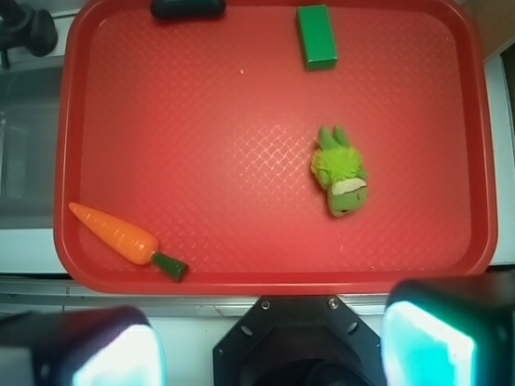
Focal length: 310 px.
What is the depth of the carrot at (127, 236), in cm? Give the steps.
Actual size ≈ 2.6 cm
Edges: (118, 252), (134, 225)
Apparent size = sqrt((134 - 118)^2 + (252 - 225)^2) = 31 px
Depth = focal length * actual size / apparent size = 310 * 2.6 / 31 = 26.0 cm
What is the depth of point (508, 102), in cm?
29.8
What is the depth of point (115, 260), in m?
0.27
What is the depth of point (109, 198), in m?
0.28
